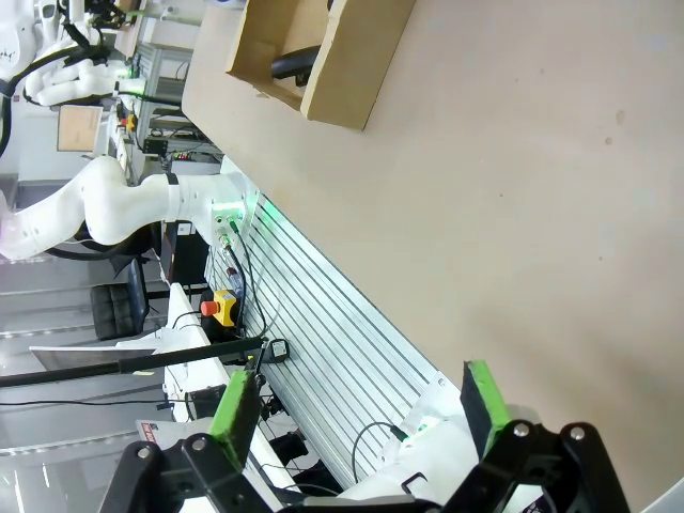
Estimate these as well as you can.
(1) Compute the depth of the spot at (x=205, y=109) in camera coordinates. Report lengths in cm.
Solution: 79.4
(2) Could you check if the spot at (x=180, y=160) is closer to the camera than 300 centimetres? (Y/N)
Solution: Y
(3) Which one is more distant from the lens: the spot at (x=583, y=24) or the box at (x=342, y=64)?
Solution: box at (x=342, y=64)
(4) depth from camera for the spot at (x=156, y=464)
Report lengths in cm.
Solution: 8.7
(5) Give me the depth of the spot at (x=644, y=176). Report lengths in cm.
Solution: 21.6
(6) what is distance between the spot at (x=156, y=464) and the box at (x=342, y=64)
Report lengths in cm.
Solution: 37.9
